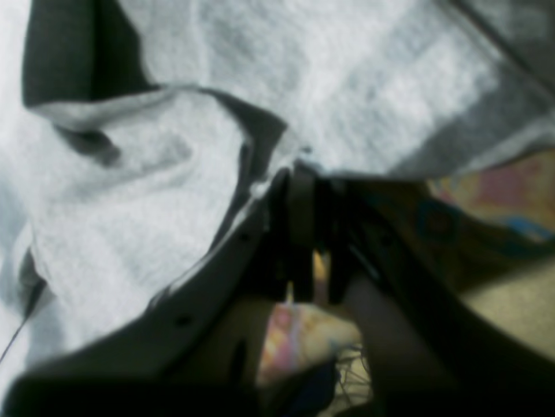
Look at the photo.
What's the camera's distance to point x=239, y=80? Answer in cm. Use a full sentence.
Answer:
Seen from the camera, point x=239, y=80 lies at a depth of 11.6 cm.
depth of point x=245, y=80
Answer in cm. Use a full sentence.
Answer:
From the viewpoint of this photo, point x=245, y=80 is 11.5 cm away.
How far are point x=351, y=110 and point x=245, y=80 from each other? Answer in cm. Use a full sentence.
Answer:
The straight-line distance between point x=351, y=110 and point x=245, y=80 is 4.1 cm.
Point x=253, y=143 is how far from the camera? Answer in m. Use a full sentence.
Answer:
From the lens, point x=253, y=143 is about 0.120 m away.
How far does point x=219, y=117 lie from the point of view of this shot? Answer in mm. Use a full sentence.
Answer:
In camera coordinates, point x=219, y=117 has a depth of 122 mm.
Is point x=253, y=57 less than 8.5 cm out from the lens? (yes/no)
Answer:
No
